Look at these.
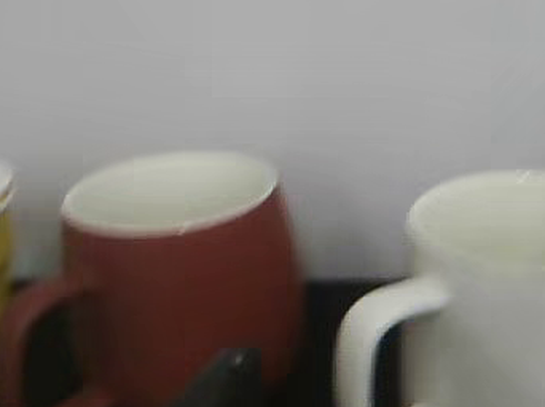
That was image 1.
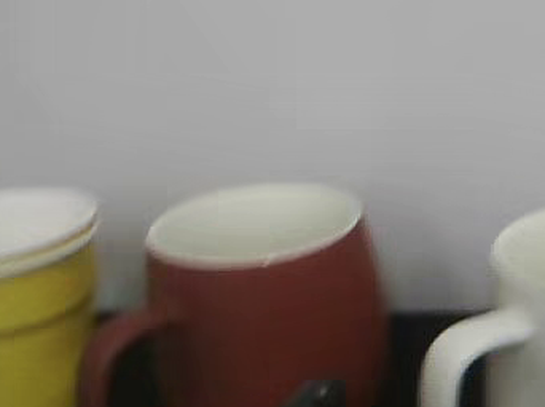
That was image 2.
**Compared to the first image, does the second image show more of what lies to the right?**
No.

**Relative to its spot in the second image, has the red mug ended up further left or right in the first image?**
Left.

